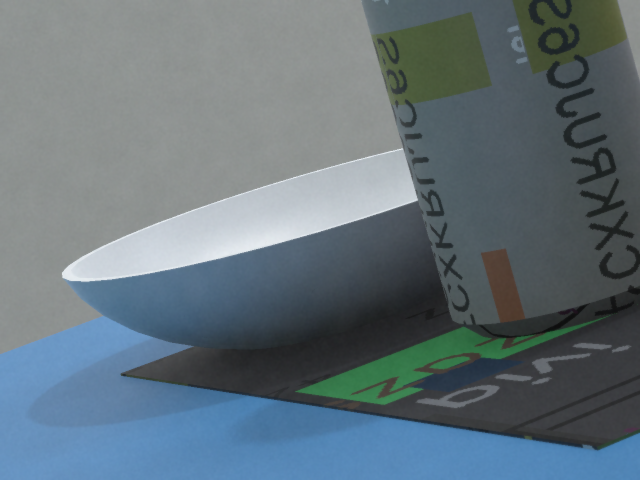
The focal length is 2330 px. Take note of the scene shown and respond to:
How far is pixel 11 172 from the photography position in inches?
139.52

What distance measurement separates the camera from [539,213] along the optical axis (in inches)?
24.01

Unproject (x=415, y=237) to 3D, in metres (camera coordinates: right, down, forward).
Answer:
(0.027, -0.001, 0.672)

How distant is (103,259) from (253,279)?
4.56 inches

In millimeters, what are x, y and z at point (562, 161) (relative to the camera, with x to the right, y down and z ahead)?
(63, -20, 608)

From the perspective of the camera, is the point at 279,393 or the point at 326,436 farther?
the point at 279,393

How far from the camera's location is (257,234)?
0.81m

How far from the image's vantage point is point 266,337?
699mm

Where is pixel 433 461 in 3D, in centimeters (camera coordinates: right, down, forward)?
(2.5, 5.0, 52.2)

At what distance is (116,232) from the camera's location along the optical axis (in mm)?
3557

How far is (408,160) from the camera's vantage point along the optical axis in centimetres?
63.6

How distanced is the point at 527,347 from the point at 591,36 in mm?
83

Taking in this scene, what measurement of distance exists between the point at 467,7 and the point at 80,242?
2.98 metres

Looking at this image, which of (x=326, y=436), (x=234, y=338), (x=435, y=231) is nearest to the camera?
(x=326, y=436)

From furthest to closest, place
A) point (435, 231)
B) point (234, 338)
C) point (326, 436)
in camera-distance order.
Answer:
point (234, 338) → point (435, 231) → point (326, 436)

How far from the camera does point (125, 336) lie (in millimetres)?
832

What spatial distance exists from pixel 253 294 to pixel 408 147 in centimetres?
7.3

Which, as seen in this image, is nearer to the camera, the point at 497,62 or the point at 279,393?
the point at 497,62

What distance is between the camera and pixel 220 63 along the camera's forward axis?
3.52m

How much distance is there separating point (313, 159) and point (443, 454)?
3.02m

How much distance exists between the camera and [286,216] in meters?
0.81
